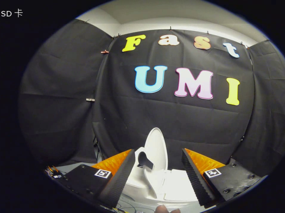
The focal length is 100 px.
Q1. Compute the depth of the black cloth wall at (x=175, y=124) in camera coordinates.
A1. The depth of the black cloth wall at (x=175, y=124) is 824 millimetres.

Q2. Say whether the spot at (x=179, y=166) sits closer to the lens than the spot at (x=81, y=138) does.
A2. yep

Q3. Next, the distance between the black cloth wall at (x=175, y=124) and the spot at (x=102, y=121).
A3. Taking depth into account, the black cloth wall at (x=175, y=124) and the spot at (x=102, y=121) are 840 millimetres apart.

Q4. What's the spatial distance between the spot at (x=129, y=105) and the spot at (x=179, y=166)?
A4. Taking depth into account, the spot at (x=129, y=105) and the spot at (x=179, y=166) are 927 millimetres apart.

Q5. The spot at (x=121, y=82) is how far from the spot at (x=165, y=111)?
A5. Straight-line distance, the spot at (x=165, y=111) to the spot at (x=121, y=82): 593 millimetres.

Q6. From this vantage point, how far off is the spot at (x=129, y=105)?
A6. The z-distance from the camera to the spot at (x=129, y=105) is 984 millimetres.

